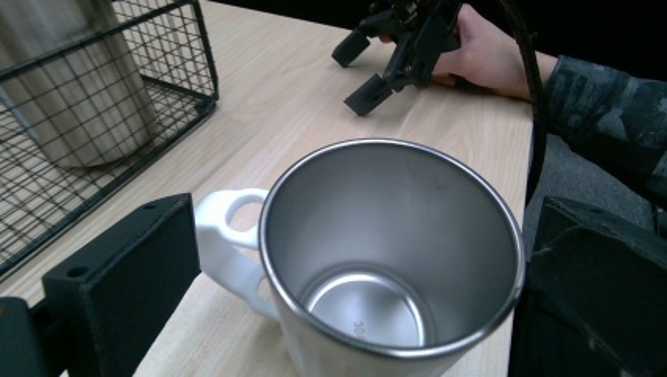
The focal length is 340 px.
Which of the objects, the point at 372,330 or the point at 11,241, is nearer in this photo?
the point at 372,330

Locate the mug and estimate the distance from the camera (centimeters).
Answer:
(394, 252), 17.4 centimeters

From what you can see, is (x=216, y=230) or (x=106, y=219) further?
(x=106, y=219)

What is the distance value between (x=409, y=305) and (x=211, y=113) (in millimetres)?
253

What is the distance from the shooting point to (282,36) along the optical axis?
446 mm

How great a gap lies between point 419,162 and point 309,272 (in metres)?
0.075

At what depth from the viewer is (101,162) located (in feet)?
0.839

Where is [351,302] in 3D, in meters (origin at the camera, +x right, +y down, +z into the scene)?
(0.009, 0.060, 0.179)

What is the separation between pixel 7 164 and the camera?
270mm

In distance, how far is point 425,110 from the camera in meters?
0.338

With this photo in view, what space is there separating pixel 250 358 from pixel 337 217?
8.9cm

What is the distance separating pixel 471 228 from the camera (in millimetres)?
136

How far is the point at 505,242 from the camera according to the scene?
118 mm

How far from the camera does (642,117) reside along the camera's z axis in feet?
0.949

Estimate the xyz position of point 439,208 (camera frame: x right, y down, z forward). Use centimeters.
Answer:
(4.6, 0.8, 14.8)

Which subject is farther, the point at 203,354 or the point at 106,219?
the point at 106,219

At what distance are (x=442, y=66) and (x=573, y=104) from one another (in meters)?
0.124

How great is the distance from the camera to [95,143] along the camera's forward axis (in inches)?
9.54
